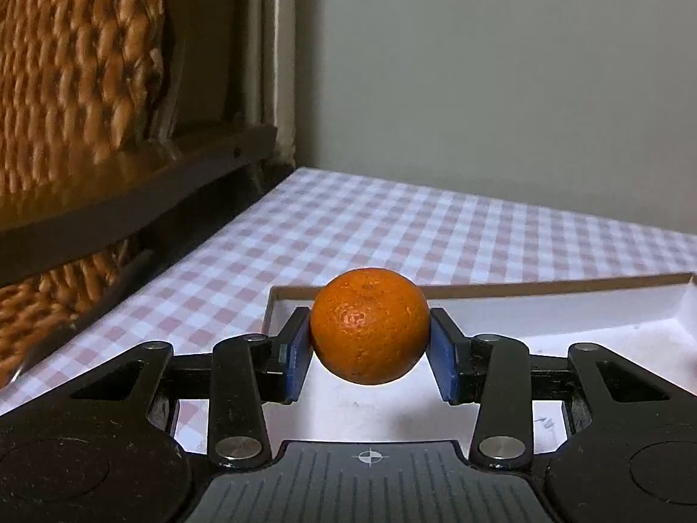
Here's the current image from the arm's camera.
The physical width of the large orange @ 369,316 comes out to 37 mm.
